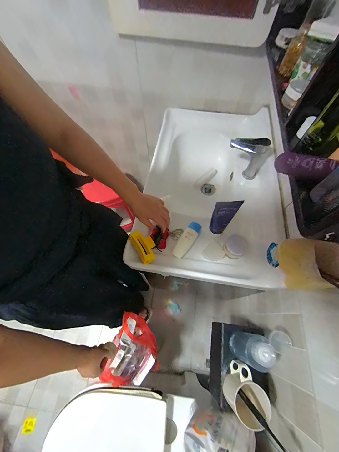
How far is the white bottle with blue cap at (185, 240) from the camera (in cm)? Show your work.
Edges: (197, 223), (176, 257)
Physical size ≈ 13.4 cm
Apparent size = √((197 - 176)² + (257 - 223)²) = 40 px
Focal length ≈ 180 px
Distance = focal length · physical size / apparent size = 180 · 13.4 / 40 = 60.3 cm
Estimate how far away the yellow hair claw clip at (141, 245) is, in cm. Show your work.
Edges: (133, 231), (151, 262)
Physical size ≈ 10.9 cm
Apparent size = √((151 - 133)² + (262 - 231)²) = 36 px
Distance = focal length · physical size / apparent size = 180 · 10.9 / 36 = 54.5 cm
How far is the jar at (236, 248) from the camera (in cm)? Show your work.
Edges: (235, 234), (235, 259)
Physical size ≈ 8.0 cm
Apparent size = 259 - 234 = 25 px
Distance = focal length · physical size / apparent size = 180 · 8.0 / 25 = 57.6 cm
